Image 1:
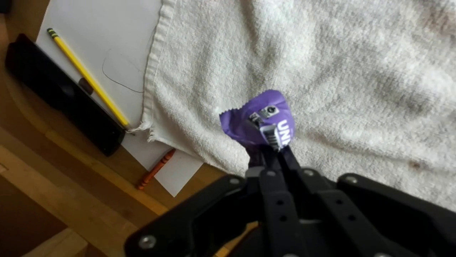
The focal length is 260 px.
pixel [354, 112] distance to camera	9.4 inches
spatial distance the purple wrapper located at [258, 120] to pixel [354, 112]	5.2 inches
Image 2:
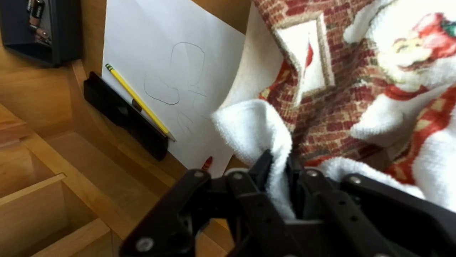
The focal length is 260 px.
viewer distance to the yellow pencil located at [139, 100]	16.1 inches
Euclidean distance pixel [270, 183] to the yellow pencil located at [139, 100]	13.3 inches
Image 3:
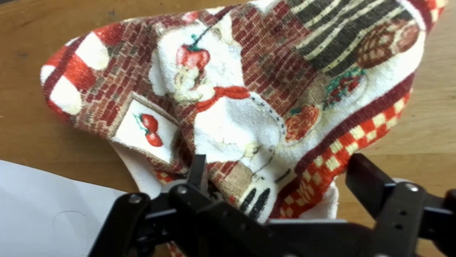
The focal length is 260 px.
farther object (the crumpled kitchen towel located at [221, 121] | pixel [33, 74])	pixel [33, 74]
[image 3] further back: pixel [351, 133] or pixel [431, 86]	pixel [431, 86]
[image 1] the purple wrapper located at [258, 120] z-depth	5.9 inches
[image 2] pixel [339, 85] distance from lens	7.1 inches
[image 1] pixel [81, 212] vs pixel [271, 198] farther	pixel [81, 212]
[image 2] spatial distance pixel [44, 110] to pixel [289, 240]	22.2 inches
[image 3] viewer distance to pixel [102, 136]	8.2 inches
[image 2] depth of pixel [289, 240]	3.0 inches
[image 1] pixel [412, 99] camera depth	8.6 inches
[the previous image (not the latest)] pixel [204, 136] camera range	13.9 inches
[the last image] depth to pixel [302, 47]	7.1 inches
